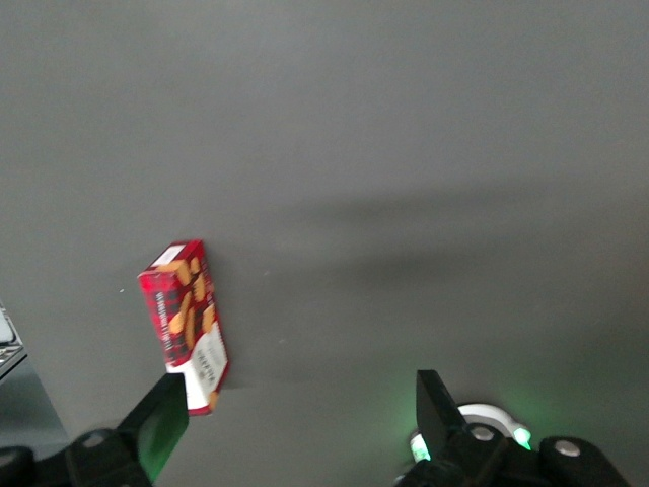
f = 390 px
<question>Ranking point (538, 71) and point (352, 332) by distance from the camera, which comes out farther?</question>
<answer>point (352, 332)</answer>
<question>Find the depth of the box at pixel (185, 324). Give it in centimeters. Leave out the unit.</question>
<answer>47.6</answer>
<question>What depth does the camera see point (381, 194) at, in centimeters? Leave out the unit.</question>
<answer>50.4</answer>
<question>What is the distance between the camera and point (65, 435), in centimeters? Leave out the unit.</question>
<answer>76.9</answer>
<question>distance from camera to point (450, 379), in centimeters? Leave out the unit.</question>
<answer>61.7</answer>
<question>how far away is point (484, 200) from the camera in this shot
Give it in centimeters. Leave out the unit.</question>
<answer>50.6</answer>
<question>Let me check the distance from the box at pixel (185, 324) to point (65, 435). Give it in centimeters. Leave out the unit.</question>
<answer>52.8</answer>
